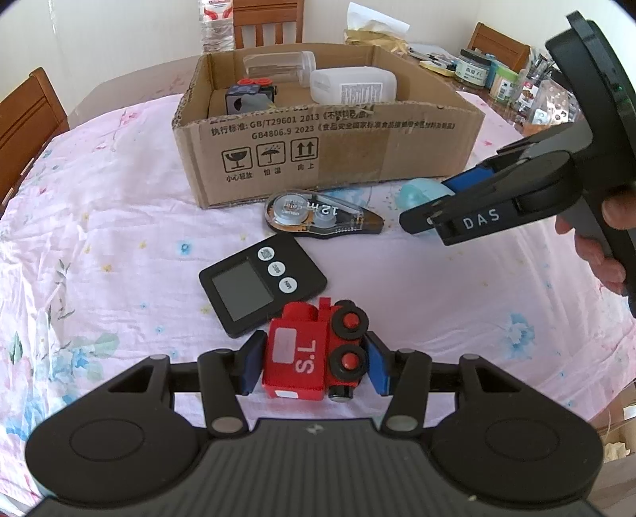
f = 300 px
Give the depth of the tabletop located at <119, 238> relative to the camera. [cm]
19.9
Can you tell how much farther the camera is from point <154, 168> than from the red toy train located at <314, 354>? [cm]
12.0
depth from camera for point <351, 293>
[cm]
18.5
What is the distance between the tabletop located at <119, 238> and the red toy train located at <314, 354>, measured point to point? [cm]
18.2
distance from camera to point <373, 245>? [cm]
20.9
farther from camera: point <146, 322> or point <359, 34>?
point <359, 34>
